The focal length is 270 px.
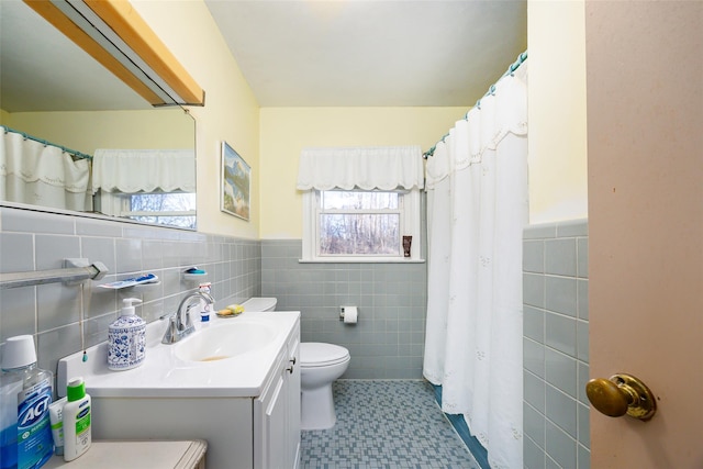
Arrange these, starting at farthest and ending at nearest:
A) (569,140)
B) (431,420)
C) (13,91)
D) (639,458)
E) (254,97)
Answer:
(254,97), (431,420), (569,140), (13,91), (639,458)

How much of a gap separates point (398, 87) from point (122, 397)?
220 cm

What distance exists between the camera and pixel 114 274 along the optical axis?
793 millimetres

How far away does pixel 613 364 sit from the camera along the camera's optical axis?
0.41 meters

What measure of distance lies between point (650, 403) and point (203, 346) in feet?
4.02

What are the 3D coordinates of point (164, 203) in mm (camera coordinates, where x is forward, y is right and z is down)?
(1023, -703, -116)

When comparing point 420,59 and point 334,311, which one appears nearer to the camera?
point 420,59

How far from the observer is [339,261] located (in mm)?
2248

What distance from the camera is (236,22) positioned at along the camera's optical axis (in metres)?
1.45

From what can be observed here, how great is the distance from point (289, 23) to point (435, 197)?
4.55 ft

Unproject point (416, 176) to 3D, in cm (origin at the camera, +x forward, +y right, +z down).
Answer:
(221, 53, -47)

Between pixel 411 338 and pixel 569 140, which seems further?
pixel 411 338

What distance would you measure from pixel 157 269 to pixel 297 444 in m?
0.96

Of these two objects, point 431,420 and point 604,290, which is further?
point 431,420

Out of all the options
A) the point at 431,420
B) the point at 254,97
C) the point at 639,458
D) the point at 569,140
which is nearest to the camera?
the point at 639,458

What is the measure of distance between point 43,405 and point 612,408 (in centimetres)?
96

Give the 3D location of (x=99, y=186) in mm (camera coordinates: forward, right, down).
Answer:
(756, -699, -134)

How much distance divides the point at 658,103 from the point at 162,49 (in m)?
1.28

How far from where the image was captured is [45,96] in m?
0.64

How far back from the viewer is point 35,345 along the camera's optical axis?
0.58m

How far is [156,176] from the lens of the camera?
0.99 meters

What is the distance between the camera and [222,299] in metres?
1.52

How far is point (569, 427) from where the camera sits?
79cm
